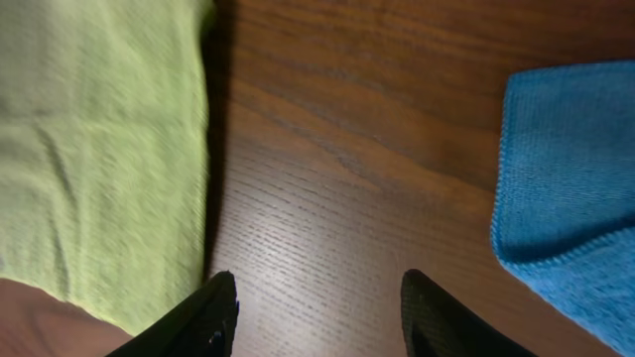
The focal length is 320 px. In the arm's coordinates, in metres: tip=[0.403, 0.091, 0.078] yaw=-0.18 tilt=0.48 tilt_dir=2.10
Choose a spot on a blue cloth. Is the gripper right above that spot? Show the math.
Blue cloth: pixel (563, 223)
Going straight down, the gripper lands at: (366, 228)
Gap right in the image ~ 0.089 m
Gap up in the image ~ 0.010 m
Image right, in the arm's axes = (cos(yaw), sin(yaw)) = (cos(-0.18), sin(-0.18)) = (0.984, -0.179)
Image up, in the arm's axes = (-sin(yaw), cos(yaw)) = (0.179, 0.984)
Move = gap right * image right + gap up * image up = 0.089 * (0.984, -0.179) + 0.010 * (0.179, 0.984) = (0.089, -0.006) m
Target = tip + move = (0.403, 0.091) + (0.089, -0.006) = (0.492, 0.085) m
Distance to move = sqrt(0.089**2 + (-0.006)**2) = 0.089 m
Lined up (within 0.02 m)? 0.089 >= 0.02, so no
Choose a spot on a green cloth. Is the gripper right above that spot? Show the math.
Green cloth: pixel (104, 107)
Going straight down, the gripper lands at: (366, 228)
Gap right in the image ~ -0.195 m
Gap up in the image ~ 0.075 m
Image right, in the arm's axes = (cos(yaw), sin(yaw)) = (cos(-0.18), sin(-0.18)) = (0.984, -0.179)
Image up, in the arm's axes = (-sin(yaw), cos(yaw)) = (0.179, 0.984)
Move = gap right * image right + gap up * image up = -0.195 * (0.984, -0.179) + 0.075 * (0.179, 0.984) = (-0.178, 0.109) m
Target = tip + move = (0.403, 0.091) + (-0.178, 0.109) = (0.225, 0.200) m
Distance to move = sqrt((-0.178)**2 + 0.109**2) = 0.209 m
Lined up (within 0.02 m)? 0.209 >= 0.02, so no
